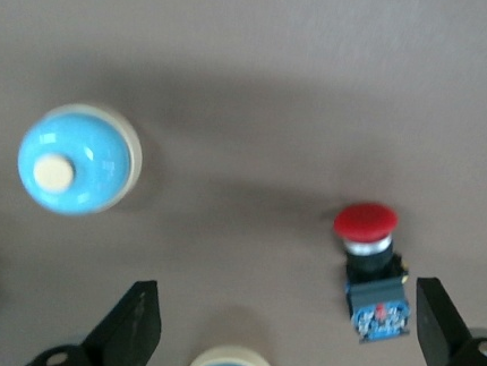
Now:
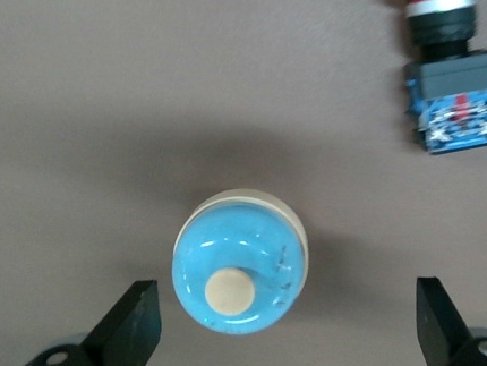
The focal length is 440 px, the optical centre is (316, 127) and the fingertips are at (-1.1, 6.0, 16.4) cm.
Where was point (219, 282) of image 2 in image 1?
out of view
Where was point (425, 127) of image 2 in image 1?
[355, 324]
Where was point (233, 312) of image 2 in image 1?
out of view
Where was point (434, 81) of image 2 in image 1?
[360, 295]
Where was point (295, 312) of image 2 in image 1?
out of view
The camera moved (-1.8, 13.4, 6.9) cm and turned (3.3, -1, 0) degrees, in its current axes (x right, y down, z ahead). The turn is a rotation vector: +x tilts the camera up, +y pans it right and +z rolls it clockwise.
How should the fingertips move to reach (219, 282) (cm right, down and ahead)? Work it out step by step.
In image 1: out of view, so can't triangulate
Estimated depth: about 17.7 cm
Right of the camera = (x - centre x) * depth / focal length = (219 - 316) * 17.7 / 440 = -3.9 cm
Down from the camera = (y - centre y) * depth / focal length = (282 - 127) * 17.7 / 440 = 6.2 cm
Offset = (right, down, depth) - fingertips = (-3.9, 6.2, 17.7) - (-1.1, 6.0, 16.4) = (-2.8, 0.2, 1.3) cm
Would closing now pinch that exact spot? maybe
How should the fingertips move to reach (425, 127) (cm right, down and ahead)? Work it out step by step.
In image 1: (355, 324)
Lens distortion: small
With the camera's turn undone = (355, 324) rotated by (-3.3, 1, 0) degrees = (364, 356)
Parallax in y = 356 - 127 = 229 px
Pixels from centre = 356 - 127 = 229 px
Depth = (focal length * move down - pixels from centre * move ahead) / parallax = (440 * 13.4 - 229 * 6.9) / 229 = (5896 - 1580.1) / 229 = 4315.9 / 229 = 18.8 cm
Right of the camera = (x - centre x) * depth / focal length = (425 - 316) * 18.8 / 440 = 4.7 cm
Down from the camera = (y - centre y) * depth / focal length = (127 - 127) * 18.8 / 440 = 0.0 cm
Offset = (right, down, depth) - fingertips = (4.7, 0.0, 18.8) - (-1.1, 6.0, 16.4) = (5.8, -6.0, 2.4) cm
Would closing now pinch that exact spot? no
